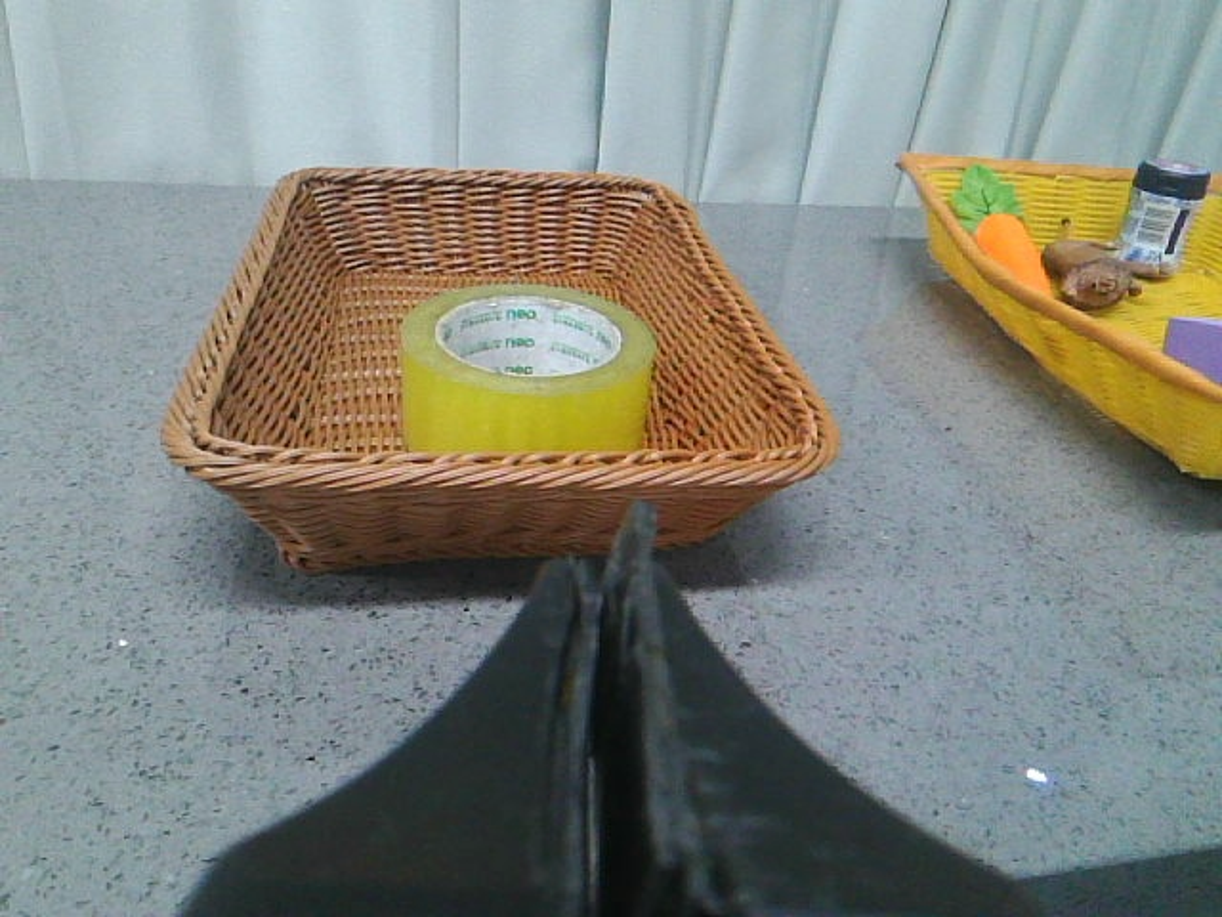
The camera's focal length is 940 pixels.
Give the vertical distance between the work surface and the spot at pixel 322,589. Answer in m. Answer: 0.000 meters
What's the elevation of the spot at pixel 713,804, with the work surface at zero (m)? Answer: 0.192 meters
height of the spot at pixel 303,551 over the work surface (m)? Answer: 0.016 meters
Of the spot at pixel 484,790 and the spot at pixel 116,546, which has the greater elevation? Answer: the spot at pixel 484,790
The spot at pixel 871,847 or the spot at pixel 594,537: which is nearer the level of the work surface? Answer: the spot at pixel 594,537
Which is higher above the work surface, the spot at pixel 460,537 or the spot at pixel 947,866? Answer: the spot at pixel 947,866
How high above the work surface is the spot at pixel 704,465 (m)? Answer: 0.066 meters
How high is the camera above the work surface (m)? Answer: 0.244 meters
